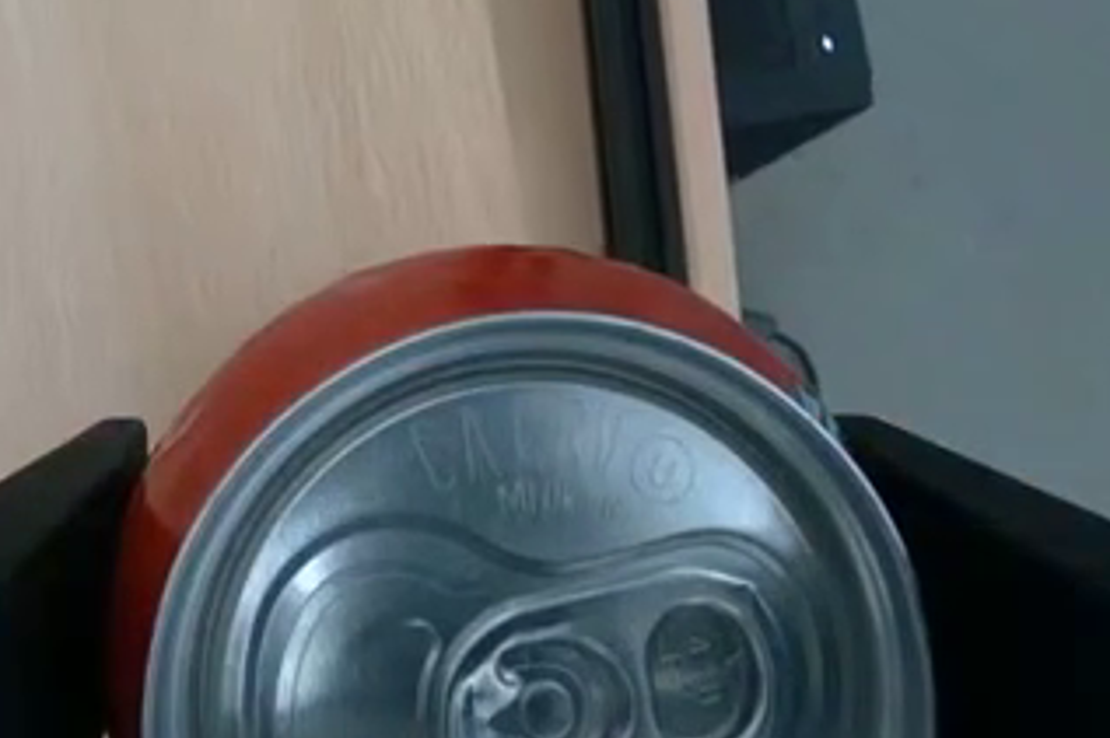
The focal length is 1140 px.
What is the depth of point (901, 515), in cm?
9.1
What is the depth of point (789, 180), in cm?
119.2
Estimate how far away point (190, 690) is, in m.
0.074
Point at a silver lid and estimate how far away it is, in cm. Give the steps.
Location: (537, 631)
Edge pixels: (162, 601), (915, 601)
Size in the image = 915 − 162 = 753 px
Actual size ≈ 5.2 cm
Depth = focal length × actual size / size in the image = 1140 × 5.2 / 753 = 7.9 cm
